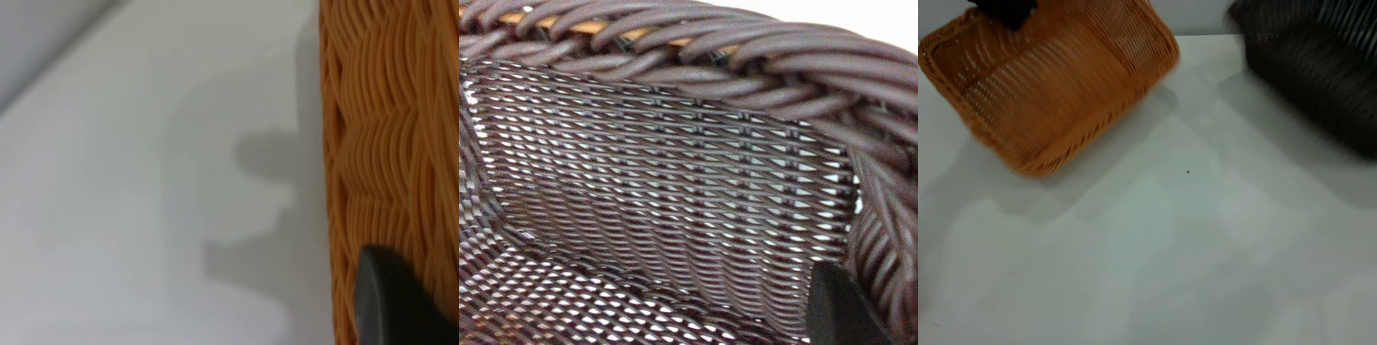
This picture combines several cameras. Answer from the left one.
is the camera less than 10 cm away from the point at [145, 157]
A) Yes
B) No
B)
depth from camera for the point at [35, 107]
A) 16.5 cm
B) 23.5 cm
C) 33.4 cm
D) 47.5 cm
C)
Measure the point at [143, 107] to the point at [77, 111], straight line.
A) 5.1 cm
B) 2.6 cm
A)
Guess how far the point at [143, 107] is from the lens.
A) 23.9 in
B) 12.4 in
B)
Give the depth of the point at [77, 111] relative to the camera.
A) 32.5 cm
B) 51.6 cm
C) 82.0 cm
A)
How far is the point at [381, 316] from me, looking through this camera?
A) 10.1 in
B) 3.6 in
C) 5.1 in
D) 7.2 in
B)
